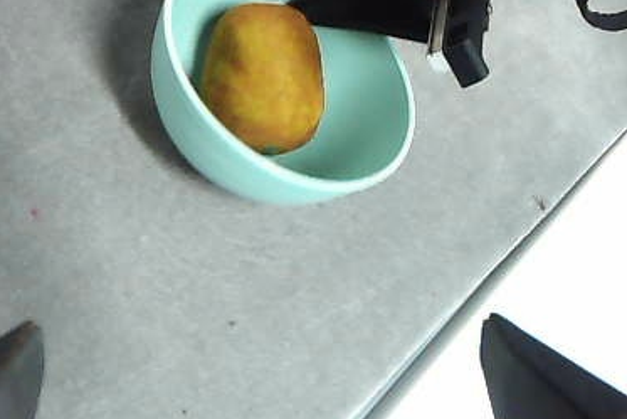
gap between jaw tips and the fruit? Reply in plain English.
Answer:
It's 204 millimeters.
